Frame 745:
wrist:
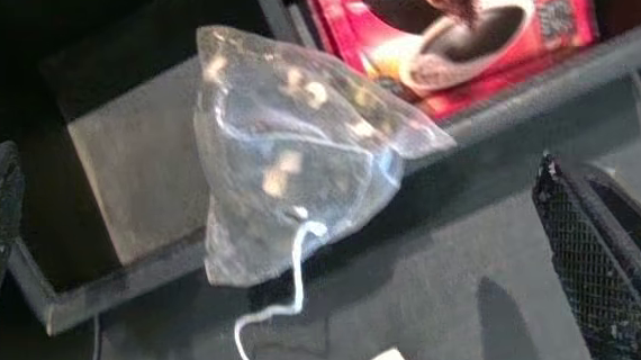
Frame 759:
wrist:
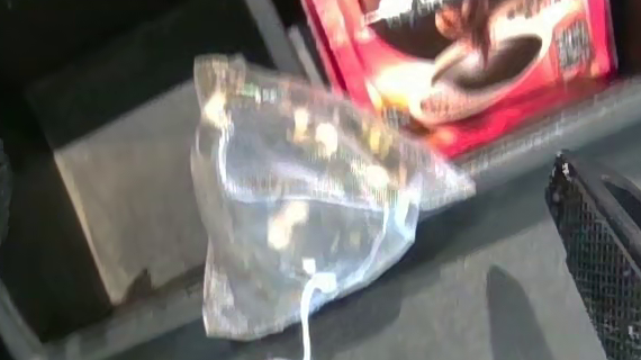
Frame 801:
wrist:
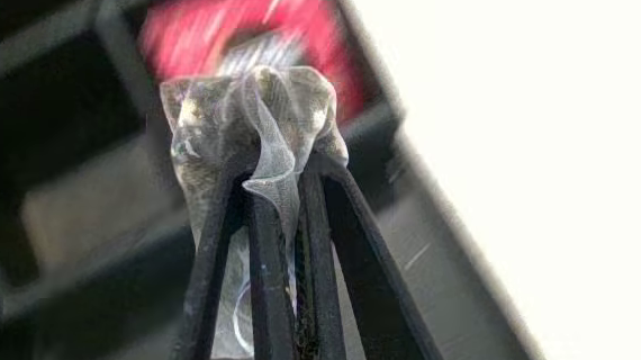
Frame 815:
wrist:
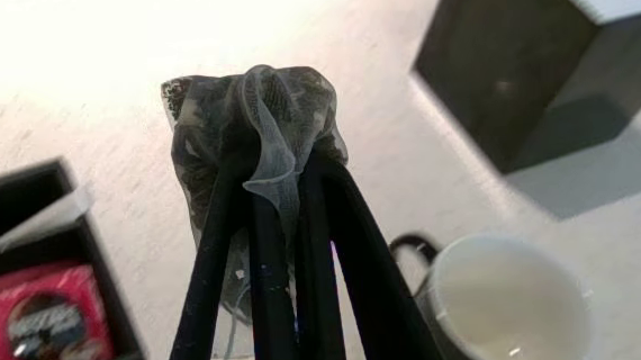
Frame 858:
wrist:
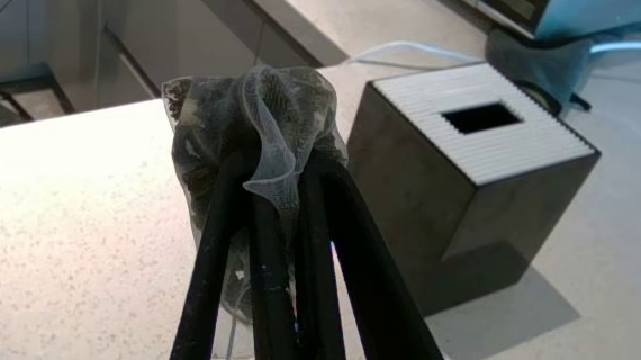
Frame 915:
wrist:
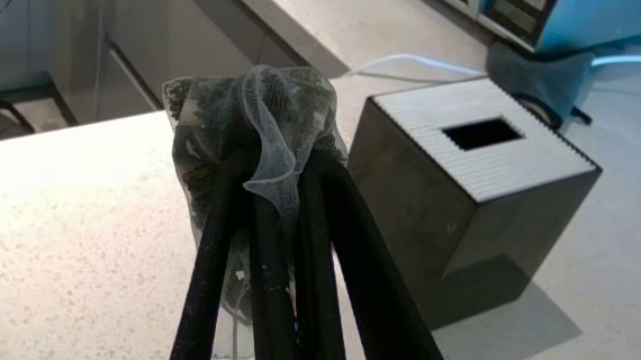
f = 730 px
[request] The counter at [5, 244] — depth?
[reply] Approx. 56.8 cm.
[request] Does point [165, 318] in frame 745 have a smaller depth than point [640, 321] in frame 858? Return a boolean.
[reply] True
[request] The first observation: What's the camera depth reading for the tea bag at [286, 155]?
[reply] Approx. 14.3 cm.
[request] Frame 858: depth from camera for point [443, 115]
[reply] Approx. 55.8 cm.
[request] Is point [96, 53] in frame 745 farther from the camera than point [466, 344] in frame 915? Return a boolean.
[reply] False
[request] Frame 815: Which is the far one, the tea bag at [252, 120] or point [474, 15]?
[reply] Point [474, 15].
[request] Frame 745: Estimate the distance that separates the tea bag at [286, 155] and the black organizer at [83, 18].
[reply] Approx. 9.8 cm.
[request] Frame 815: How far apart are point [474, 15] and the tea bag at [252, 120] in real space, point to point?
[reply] Approx. 45.9 cm.
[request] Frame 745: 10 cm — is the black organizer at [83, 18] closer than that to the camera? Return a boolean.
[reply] False
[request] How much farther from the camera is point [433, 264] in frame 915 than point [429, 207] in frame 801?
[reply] 21.9 cm.
